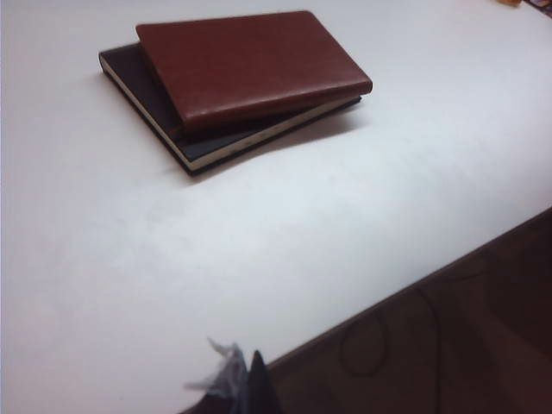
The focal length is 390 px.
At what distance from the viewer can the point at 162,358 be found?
274 millimetres

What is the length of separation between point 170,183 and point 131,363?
6.29 inches

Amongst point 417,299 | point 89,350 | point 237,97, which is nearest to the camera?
point 89,350

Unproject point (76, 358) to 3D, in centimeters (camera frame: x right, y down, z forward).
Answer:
(-13.9, 10.1, 26.5)

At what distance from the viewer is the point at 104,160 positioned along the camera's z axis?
0.36 meters

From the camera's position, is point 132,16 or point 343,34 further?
point 343,34

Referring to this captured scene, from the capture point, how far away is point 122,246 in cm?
31.8

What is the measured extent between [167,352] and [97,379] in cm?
4.6

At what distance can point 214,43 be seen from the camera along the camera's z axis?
42.4cm

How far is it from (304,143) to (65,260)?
0.25 m

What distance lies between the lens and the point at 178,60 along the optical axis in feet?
1.30

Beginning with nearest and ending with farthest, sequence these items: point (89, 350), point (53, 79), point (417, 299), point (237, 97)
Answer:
point (89, 350)
point (237, 97)
point (53, 79)
point (417, 299)

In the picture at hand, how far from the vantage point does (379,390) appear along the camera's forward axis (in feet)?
3.41

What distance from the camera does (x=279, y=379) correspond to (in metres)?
1.01

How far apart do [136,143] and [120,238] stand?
0.354 ft

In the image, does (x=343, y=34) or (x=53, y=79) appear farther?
(x=343, y=34)

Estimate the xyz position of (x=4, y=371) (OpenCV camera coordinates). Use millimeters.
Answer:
(-180, 106, 252)

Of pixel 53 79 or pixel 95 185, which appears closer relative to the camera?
pixel 95 185

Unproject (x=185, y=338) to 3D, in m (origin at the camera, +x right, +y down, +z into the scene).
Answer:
(-0.071, 0.095, 0.285)

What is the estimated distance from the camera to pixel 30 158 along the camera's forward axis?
0.35 metres

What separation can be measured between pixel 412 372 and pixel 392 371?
58 mm

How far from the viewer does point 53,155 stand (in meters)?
0.36

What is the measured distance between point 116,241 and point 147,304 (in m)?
0.06
